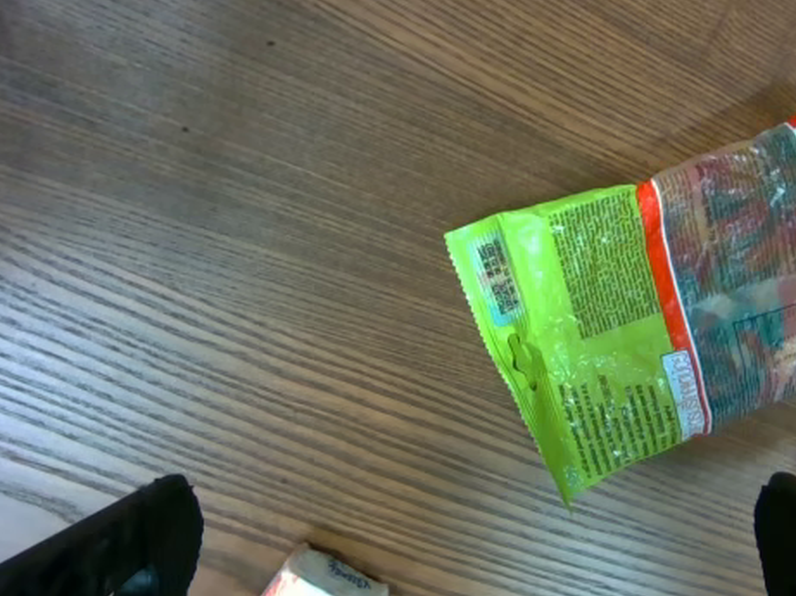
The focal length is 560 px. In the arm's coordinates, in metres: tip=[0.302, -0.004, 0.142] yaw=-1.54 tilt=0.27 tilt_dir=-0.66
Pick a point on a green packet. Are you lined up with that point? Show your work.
Green packet: at (658, 289)
Going straight down, the gripper lands at: (418, 296)
Gap right in the picture: about 0.104 m
Gap up in the picture: about 0.004 m
Picture right, in the arm's axes = (cos(yaw), sin(yaw)) = (cos(-1.54), sin(-1.54)) = (0.031, -1.000)
Picture up, in the arm's axes = (-sin(yaw), cos(yaw)) = (1.000, 0.031)
Move = gap right * picture right + gap up * picture up = 0.104 * (0.031, -1.000) + 0.004 * (1.000, 0.031) = (0.007, -0.104) m
Target = tip + move = (0.302, -0.004) + (0.007, -0.104) = (0.309, -0.108) m
Distance to move = sqrt(0.007^2 + (-0.104)^2) = 0.104 m
Lined up (within 0.02 m)? 0.104 >= 0.02, so no
